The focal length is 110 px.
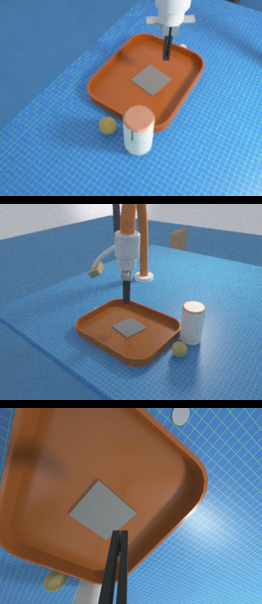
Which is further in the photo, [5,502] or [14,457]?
[5,502]

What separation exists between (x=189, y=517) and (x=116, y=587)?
26.8 centimetres

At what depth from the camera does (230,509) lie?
0.212 meters

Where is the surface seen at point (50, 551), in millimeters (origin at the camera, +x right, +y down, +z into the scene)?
(-169, 97, 239)

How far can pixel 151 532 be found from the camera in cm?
22.5

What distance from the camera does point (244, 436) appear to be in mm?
160

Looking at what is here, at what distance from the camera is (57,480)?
6.87 inches

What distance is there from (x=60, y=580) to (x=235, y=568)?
41.9 cm

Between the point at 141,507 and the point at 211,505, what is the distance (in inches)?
5.03

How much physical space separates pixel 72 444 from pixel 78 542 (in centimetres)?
17.8

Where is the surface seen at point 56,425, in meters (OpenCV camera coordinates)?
(-0.095, -0.103, 0.144)

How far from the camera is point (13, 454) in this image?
13.6cm

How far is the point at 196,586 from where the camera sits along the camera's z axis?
318 mm

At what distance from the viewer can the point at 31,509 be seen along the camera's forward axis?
0.640 feet

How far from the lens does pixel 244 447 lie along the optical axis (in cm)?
16.6

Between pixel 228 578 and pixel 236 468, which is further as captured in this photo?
pixel 228 578

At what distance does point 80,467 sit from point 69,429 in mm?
47

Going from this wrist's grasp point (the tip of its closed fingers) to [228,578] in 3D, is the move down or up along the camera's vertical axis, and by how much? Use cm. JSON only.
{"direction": "down", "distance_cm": 16.3}

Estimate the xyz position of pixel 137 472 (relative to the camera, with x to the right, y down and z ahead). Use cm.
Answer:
(1.0, -5.1, 17.4)

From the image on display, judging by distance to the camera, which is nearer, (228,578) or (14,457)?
(14,457)

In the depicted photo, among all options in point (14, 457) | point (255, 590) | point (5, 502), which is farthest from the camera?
point (255, 590)

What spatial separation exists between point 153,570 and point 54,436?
32.8cm

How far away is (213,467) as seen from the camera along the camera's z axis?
0.176m

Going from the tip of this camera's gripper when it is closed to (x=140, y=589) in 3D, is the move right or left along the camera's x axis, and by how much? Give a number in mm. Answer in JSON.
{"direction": "right", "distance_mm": 37}

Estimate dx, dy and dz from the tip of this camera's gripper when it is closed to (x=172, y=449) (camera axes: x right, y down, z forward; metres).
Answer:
(0.071, -0.117, 0.034)

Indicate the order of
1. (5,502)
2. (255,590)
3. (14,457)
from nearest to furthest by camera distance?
1. (14,457)
2. (5,502)
3. (255,590)

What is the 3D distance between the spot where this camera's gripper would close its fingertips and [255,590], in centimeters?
49.2
